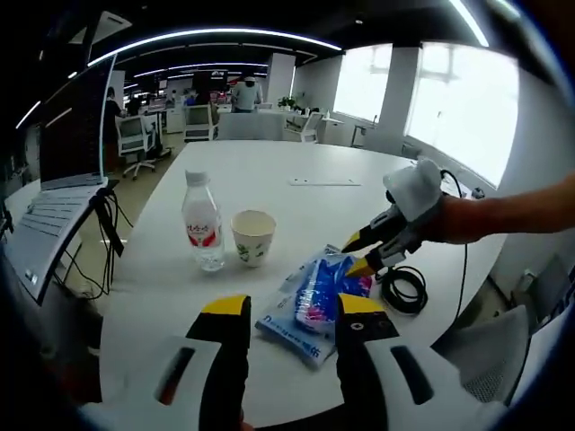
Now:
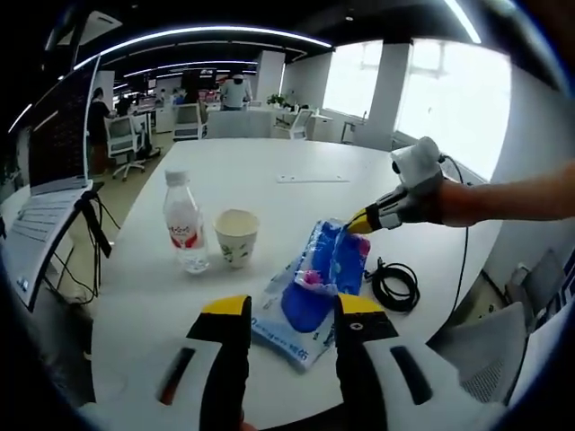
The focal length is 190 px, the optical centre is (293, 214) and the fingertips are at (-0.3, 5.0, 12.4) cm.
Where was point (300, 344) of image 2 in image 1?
[313, 342]
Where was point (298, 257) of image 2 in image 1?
[312, 258]
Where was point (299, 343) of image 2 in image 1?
[312, 341]
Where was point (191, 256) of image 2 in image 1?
[208, 254]
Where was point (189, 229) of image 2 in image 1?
[207, 228]
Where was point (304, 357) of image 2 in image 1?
[316, 355]
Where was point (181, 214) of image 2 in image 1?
[200, 213]
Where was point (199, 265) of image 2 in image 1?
[215, 264]
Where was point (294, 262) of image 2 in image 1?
[307, 263]
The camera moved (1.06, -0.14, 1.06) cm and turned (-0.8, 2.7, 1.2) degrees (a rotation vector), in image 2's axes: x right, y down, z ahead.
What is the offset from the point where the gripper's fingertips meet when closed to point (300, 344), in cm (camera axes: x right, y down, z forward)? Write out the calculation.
In image 1: (313, 342)
Lens distortion: too large to triangulate
Estimated depth ≈ 20.3 cm
Right of the camera ≈ 1.0 cm
Down from the camera ≈ 16.8 cm
From the fingertips = (right, down, depth) − fingertips = (1.0, 16.8, 20.3) − (-0.3, 5.0, 12.4) = (1.3, 11.8, 7.9) cm
Between the fingers? no
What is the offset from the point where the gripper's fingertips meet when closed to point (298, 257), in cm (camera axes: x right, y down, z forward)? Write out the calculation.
In image 1: (312, 258)
Lens distortion: small
Corrected for the turn = (312, 258) rotated by (0.8, -2.7, -1.2) degrees = (304, 255)
Parallax in x = 304 − 298 = 6 px, too small to triangulate
Estimated depth ≈ 33.2 cm
Right of the camera ≈ 1.0 cm
Down from the camera ≈ 7.7 cm
From the fingertips = (right, down, depth) − fingertips = (1.0, 7.7, 33.2) − (-0.3, 5.0, 12.4) = (1.3, 2.7, 20.8) cm
Between the fingers? no
